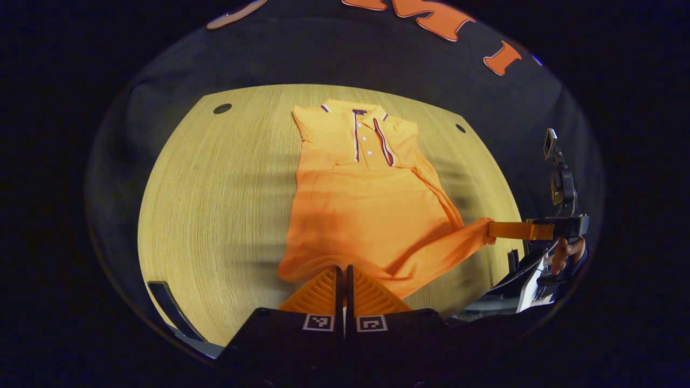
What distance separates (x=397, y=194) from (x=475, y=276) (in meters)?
0.288

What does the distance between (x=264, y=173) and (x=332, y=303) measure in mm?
268

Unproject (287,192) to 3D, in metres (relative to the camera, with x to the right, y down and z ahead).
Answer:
(-0.095, -0.009, 0.276)

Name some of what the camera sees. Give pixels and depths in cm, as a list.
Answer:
- orange shirt (366,215): 28.0 cm
- tabletop (215,205): 23.7 cm

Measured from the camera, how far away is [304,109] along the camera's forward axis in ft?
1.263

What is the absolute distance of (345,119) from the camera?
0.392 meters

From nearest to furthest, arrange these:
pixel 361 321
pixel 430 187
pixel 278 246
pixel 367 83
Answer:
1. pixel 361 321
2. pixel 278 246
3. pixel 430 187
4. pixel 367 83

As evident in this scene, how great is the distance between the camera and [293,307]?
0.264 feet

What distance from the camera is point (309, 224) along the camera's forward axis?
25.4 centimetres

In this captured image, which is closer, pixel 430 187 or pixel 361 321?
pixel 361 321

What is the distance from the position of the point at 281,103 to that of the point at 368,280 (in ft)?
1.638

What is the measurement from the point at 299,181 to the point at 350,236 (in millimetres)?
133

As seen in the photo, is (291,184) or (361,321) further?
(291,184)

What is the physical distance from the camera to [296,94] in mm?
423

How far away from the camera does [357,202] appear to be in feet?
0.946

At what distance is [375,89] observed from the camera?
50.0 cm

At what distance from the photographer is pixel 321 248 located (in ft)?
0.783

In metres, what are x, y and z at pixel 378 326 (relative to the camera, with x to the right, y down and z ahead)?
(0.016, 0.070, 0.059)
